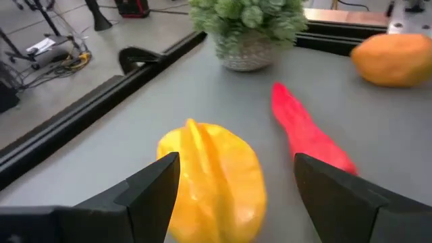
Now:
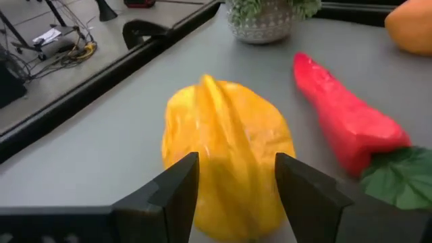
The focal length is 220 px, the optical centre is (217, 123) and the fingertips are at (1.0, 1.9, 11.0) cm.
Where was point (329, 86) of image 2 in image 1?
[299, 118]
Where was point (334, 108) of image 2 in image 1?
[299, 139]
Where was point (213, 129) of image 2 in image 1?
[195, 168]
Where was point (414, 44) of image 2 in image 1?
[375, 77]
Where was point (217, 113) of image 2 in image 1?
[198, 154]
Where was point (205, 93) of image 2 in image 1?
[189, 136]
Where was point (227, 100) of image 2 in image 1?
[207, 142]
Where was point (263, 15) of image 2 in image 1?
[245, 48]
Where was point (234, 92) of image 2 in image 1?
[214, 134]
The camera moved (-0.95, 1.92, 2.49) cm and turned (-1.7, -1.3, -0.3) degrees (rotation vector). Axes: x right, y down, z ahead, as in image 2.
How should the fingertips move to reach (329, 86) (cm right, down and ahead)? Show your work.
In image 1: (299, 118)
Lens distortion: small
Without the rotation = (299, 118) rotated by (1.7, 1.3, 0.3) degrees = (305, 112)
Shift in y = 112 - 86 = 26 px
Pixels from centre = 112 - 123 = -11 px
Depth = (focal length * move down - pixels from centre * move ahead) / shift = (220 * 1.92 - (-11) * 2.49) / 26 = (422.4 - (-27.39)) / 26 = 449.79 / 26 = 17.3 cm
Right of the camera = (x - centre x) * depth / focal length = (329 - 217) * 17.3 / 220 = 8.8 cm
Down from the camera = (y - centre y) * depth / focal length = (86 - 123) * 17.3 / 220 = -2.9 cm
Offset = (right, down, depth) - fingertips = (8.8, -2.9, 17.3) - (1.0, 1.9, 11.0) = (7.8, -4.8, 6.3) cm
Would the fingertips close on that exact spot? no
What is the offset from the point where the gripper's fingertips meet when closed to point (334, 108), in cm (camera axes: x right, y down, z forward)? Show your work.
In image 1: (299, 139)
Lens distortion: small
Without the rotation = (299, 139) rotated by (1.7, 1.3, 0.3) degrees = (305, 133)
Shift in x = 305 - 334 = -29 px
Pixels from centre = 305 - 217 = 88 px
Depth = (focal length * move right - pixels from centre * move ahead) / shift = (220 * (-0.95) - 88 * 2.49) / (-29) = (-209 - 219.12) / (-29) = -428.12 / (-29) = 14.8 cm
Right of the camera = (x - centre x) * depth / focal length = (334 - 217) * 14.8 / 220 = 7.9 cm
Down from the camera = (y - centre y) * depth / focal length = (108 - 123) * 14.8 / 220 = -1.0 cm
Offset = (right, down, depth) - fingertips = (7.9, -1.0, 14.8) - (1.0, 1.9, 11.0) = (6.9, -2.9, 3.8) cm
Would the fingertips close on that exact spot? no
